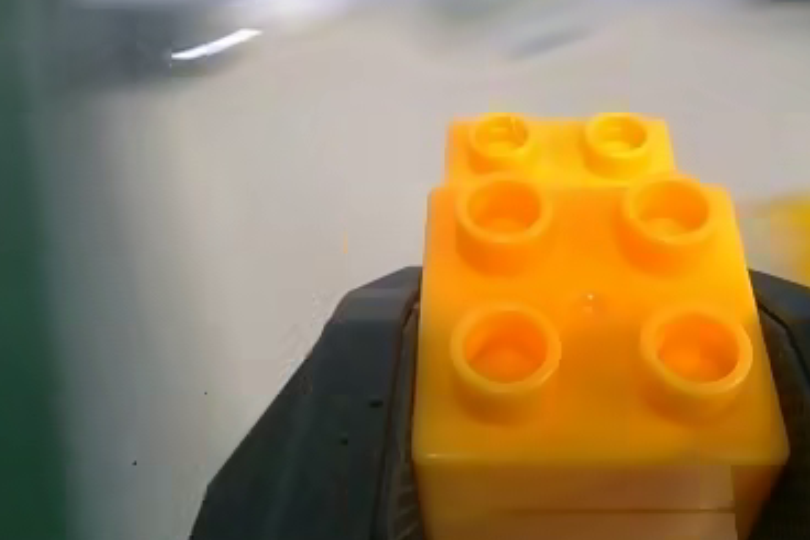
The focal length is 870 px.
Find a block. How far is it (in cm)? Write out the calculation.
Pixel: (613, 146)
Edge pixels: (447, 148), (670, 148)
Apparent size = 670 − 447 = 223 px
Actual size ≈ 2.5 cm
Depth = focal length × actual size ÷ apparent size = 870 × 2.5 ÷ 223 = 9.8 cm
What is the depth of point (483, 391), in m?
0.070
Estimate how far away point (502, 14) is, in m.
0.520
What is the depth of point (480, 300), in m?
0.080
